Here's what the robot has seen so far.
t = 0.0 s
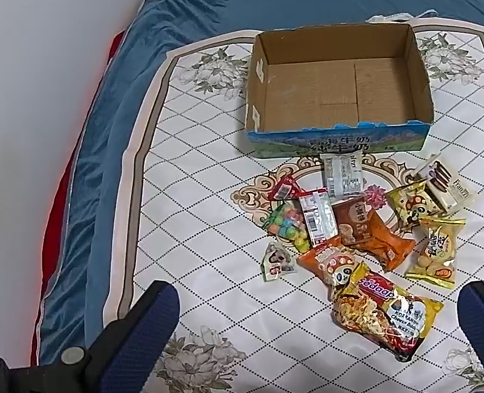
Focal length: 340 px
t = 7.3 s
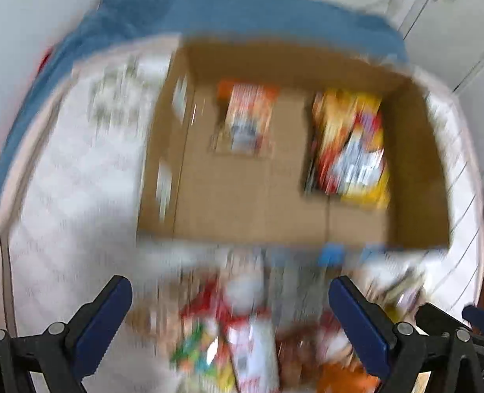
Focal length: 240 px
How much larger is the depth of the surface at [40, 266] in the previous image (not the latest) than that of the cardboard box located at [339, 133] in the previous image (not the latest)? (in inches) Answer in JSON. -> {"answer_in": 11.2}
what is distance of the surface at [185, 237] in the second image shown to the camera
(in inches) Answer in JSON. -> {"answer_in": 11.4}
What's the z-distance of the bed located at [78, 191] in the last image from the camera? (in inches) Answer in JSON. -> {"answer_in": 10.5}
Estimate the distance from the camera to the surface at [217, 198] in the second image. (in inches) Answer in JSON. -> {"answer_in": 11.8}
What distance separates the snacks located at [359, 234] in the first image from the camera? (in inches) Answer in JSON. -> {"answer_in": 22.1}
